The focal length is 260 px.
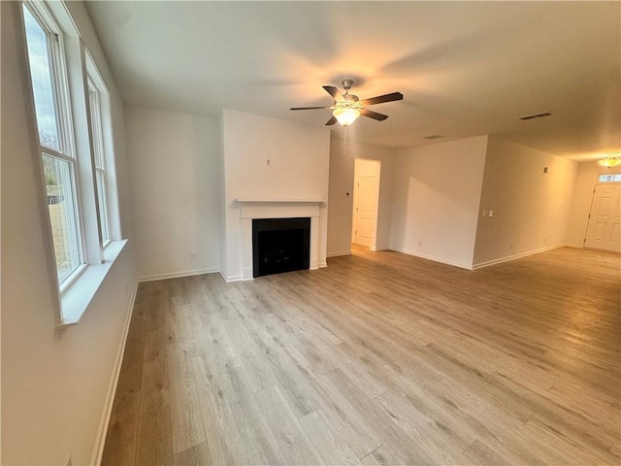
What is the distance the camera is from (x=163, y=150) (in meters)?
3.85

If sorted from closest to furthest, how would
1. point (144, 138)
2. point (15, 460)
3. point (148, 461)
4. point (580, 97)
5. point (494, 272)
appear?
point (15, 460) → point (148, 461) → point (580, 97) → point (144, 138) → point (494, 272)

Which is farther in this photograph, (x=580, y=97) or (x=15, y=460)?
(x=580, y=97)

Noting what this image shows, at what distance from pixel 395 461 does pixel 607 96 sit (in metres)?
4.11

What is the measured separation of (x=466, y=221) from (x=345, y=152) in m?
2.77

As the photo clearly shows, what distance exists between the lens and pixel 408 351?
2320mm

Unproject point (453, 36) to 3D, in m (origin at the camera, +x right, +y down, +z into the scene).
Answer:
(1.05, -1.44, 1.90)

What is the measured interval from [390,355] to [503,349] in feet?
3.61

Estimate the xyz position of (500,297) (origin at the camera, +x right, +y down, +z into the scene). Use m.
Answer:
(2.67, 0.91, 3.65)

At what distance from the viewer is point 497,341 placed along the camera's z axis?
2533 millimetres

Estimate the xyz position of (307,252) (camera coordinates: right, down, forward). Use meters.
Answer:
(-0.06, 0.36, 4.71)

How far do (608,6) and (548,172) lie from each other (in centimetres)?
615

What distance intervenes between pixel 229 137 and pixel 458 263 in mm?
4825

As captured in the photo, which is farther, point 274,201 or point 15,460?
point 274,201

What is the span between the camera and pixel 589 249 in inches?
289

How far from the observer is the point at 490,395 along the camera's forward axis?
6.02 feet

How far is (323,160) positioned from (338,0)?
10.0ft

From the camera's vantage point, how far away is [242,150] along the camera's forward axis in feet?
12.7

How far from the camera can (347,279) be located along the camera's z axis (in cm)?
427

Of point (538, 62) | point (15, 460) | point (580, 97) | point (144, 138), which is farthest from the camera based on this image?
point (144, 138)

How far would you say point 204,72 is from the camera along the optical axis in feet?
8.37

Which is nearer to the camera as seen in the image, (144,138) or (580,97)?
(580,97)

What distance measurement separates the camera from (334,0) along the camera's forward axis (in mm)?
1587
